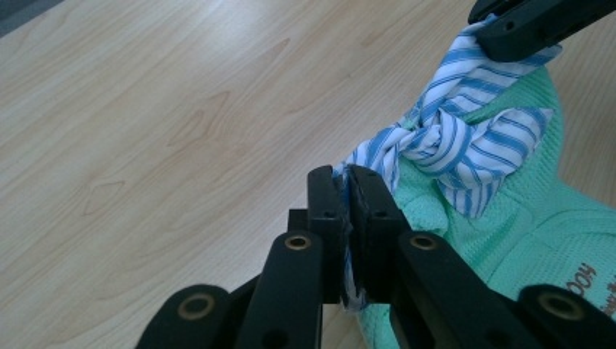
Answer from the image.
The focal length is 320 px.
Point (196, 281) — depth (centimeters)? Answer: Around 18.9 cm.
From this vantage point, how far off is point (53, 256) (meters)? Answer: Estimated at 0.194 m.
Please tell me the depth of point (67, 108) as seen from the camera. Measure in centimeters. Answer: About 23.7 cm from the camera.
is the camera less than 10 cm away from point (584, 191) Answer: no
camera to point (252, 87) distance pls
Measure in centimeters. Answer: Depth: 24.6 cm.
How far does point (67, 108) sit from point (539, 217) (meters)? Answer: Just about 0.343 m.
